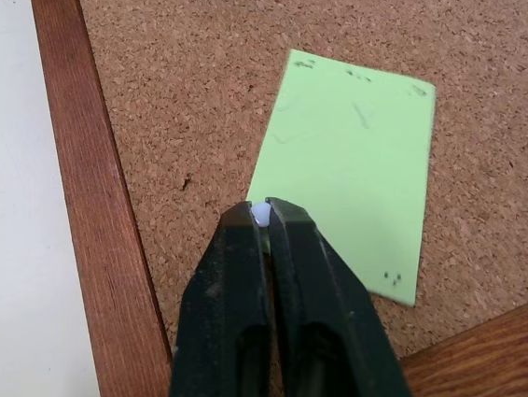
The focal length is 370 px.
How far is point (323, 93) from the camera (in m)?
0.127
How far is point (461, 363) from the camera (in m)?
0.090
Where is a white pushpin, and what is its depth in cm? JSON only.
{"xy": [261, 210], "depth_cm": 9.7}
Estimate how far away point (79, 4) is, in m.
0.145
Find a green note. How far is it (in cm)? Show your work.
Location: (344, 154)
Edges: (260, 155), (425, 194)
Span in the image = sqrt((425 - 260)^2 + (194 - 155)^2) = 170 px
True span: about 5.2 cm
Depth = focal length * true span / span in the image = 370 * 5.2 / 170 = 11.3 cm
